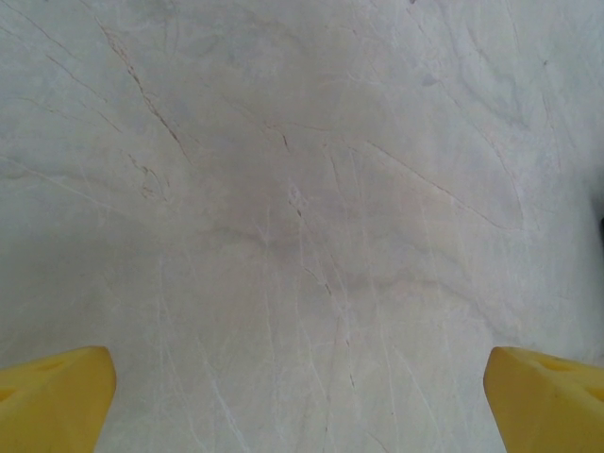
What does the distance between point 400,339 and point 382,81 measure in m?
0.12

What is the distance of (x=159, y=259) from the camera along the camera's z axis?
11.7 cm

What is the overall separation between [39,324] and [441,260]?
16.1cm

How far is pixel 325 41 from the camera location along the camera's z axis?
152 millimetres

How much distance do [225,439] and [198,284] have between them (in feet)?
0.17

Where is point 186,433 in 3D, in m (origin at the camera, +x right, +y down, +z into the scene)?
(-0.035, 0.066, 0.118)

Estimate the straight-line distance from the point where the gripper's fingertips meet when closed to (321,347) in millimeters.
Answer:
53

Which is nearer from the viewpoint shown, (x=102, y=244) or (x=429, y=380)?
(x=102, y=244)

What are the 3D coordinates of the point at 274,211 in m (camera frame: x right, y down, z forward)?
(-0.008, -0.006, 0.137)

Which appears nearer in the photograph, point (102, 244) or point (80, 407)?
point (80, 407)

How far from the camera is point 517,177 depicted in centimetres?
21.3

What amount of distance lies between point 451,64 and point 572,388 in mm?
170

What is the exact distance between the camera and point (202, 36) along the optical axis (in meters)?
0.13

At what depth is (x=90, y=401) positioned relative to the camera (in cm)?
8.4

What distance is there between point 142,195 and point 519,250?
0.20 m

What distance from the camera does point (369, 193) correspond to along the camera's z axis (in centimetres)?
16.0

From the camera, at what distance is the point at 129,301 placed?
0.369 ft

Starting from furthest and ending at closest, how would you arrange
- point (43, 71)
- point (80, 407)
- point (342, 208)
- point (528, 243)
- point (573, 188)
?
point (573, 188) → point (528, 243) → point (342, 208) → point (43, 71) → point (80, 407)

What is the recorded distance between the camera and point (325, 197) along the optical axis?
149mm

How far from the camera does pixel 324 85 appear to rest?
0.15 metres

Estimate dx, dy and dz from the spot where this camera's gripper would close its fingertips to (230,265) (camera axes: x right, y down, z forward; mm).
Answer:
(-24, -22, 36)

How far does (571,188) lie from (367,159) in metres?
0.17

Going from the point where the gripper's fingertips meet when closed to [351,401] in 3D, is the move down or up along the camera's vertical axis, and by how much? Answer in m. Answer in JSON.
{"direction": "down", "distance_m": 0.035}

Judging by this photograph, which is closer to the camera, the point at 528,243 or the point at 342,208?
the point at 342,208

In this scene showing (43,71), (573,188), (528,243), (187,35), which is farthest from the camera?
(573,188)

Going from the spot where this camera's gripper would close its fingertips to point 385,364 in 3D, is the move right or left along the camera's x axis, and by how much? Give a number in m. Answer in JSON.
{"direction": "right", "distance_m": 0.038}

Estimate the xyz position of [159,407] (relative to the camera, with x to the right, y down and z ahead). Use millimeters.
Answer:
(-43, 56, 115)
